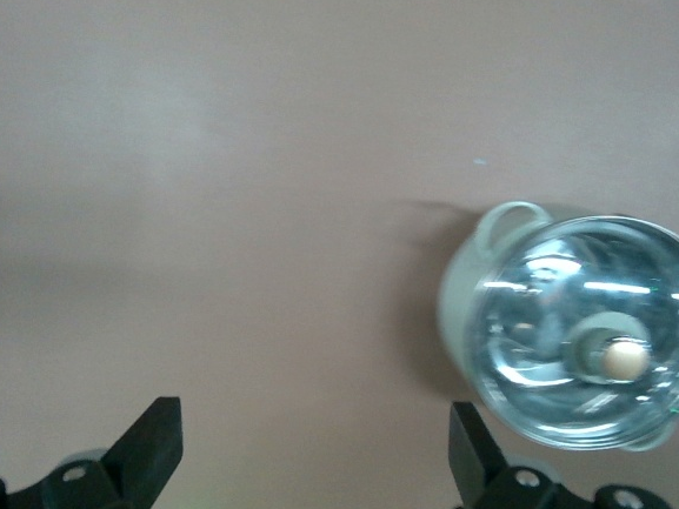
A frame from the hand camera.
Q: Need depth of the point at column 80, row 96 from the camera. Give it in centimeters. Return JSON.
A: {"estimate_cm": 54.2}
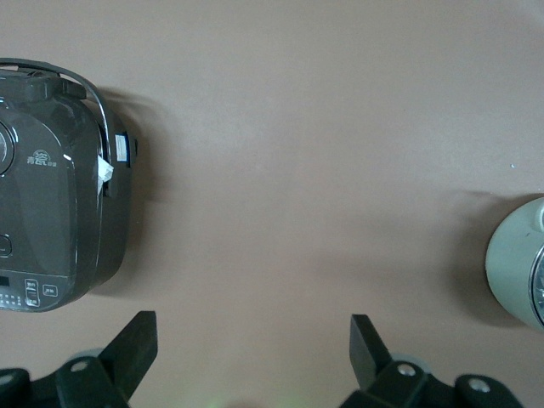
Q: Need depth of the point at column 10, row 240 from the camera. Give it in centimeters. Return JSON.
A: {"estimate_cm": 47.5}
